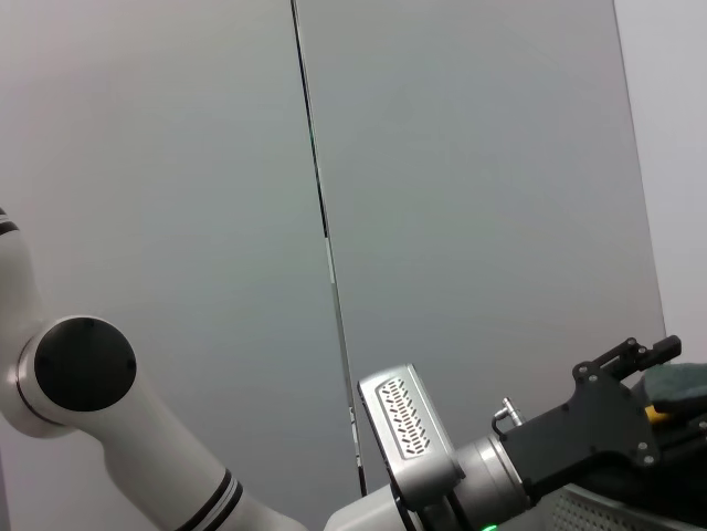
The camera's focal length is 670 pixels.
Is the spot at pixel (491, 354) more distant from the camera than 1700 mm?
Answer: No
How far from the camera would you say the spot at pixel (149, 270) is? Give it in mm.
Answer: 743 mm
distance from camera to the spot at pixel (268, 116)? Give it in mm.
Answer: 774 mm
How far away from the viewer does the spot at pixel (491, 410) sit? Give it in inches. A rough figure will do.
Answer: 30 in
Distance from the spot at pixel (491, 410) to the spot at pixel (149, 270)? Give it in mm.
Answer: 417 mm
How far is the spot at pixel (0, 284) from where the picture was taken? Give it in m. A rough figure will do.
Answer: 0.43 m
